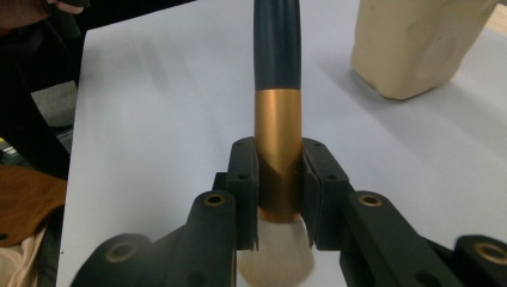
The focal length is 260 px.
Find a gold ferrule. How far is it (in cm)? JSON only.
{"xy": [279, 141], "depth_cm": 7.6}
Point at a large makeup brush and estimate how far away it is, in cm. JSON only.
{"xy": [276, 266], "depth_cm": 7.7}
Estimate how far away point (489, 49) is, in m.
0.28
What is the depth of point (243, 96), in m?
0.29
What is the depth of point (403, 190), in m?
0.20
